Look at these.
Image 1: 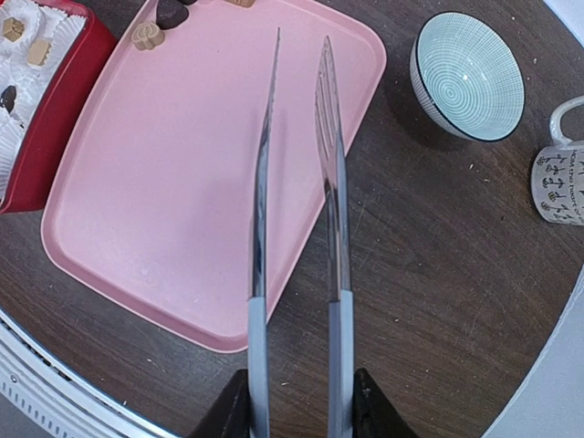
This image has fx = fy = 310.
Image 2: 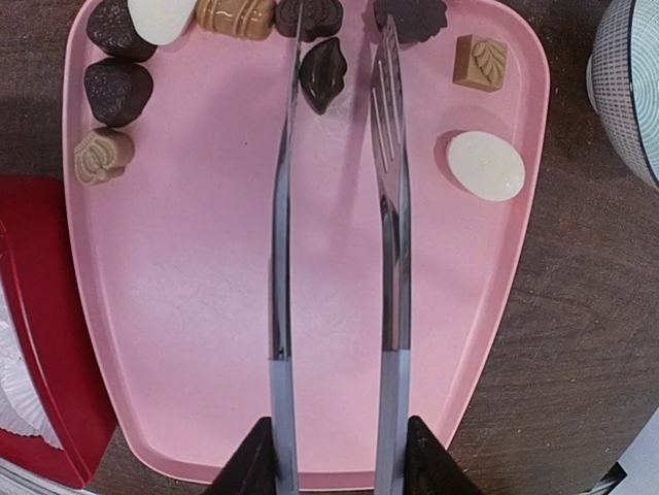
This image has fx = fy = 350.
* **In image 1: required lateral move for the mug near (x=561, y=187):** right
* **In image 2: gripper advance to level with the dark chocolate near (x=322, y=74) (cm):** 7
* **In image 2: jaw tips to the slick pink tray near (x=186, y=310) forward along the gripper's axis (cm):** 8
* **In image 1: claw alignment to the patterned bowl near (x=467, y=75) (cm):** 16 to the right, 11 up
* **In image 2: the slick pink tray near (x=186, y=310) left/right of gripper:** left
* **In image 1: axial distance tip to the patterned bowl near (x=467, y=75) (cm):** 21
